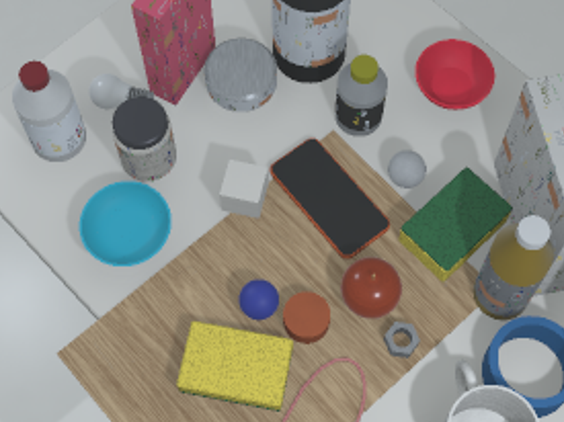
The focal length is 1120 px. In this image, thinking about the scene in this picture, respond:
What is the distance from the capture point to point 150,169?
4.072ft

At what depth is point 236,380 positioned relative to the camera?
3.806 feet

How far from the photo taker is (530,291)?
3.713ft

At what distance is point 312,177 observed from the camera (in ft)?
4.159

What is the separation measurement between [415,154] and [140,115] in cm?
30.6

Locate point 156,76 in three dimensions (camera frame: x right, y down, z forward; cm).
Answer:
(-14.2, -15.3, 126.9)

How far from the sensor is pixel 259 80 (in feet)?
4.222

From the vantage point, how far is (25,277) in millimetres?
1873

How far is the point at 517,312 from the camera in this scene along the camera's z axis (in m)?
1.193

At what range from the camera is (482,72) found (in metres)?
1.312

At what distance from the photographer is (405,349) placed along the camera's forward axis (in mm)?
1181

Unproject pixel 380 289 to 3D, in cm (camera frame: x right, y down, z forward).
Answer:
(10.2, 8.1, 116.4)

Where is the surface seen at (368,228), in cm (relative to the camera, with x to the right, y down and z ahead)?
(9.6, 1.9, 124.3)

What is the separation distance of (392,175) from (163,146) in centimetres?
25.6
